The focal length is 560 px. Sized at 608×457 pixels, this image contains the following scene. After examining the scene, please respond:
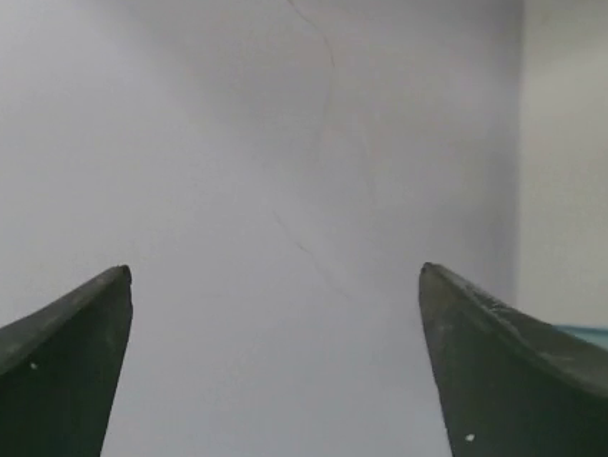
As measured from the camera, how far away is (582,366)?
0.083 metres

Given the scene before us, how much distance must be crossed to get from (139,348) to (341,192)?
217mm

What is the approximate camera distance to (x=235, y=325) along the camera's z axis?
0.482m

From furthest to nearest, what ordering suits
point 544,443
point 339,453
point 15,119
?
point 339,453 → point 15,119 → point 544,443

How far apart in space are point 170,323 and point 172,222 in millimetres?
85

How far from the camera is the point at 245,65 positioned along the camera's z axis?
0.468 meters

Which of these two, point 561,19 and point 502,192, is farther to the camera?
point 502,192

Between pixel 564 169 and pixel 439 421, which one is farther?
pixel 439 421

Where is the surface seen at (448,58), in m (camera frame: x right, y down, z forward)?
(0.129, -0.153, 0.500)

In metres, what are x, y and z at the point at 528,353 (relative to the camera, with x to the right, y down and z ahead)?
(0.035, 0.020, 0.090)

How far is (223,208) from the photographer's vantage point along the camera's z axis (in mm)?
473

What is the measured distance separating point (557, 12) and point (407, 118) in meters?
0.143

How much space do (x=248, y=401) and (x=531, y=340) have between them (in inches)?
16.71

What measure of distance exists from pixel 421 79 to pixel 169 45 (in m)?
0.221

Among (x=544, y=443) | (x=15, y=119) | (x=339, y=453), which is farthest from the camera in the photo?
(x=339, y=453)

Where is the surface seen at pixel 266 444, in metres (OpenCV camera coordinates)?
(-0.033, 0.189, 0.495)

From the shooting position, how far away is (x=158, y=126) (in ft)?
1.502

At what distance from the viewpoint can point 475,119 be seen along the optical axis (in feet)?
1.671

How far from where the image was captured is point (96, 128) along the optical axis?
1.472 feet

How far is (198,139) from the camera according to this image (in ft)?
1.525

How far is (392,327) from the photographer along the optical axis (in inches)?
20.05

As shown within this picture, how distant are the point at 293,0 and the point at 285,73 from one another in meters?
0.063

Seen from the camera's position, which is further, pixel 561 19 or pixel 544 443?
pixel 561 19
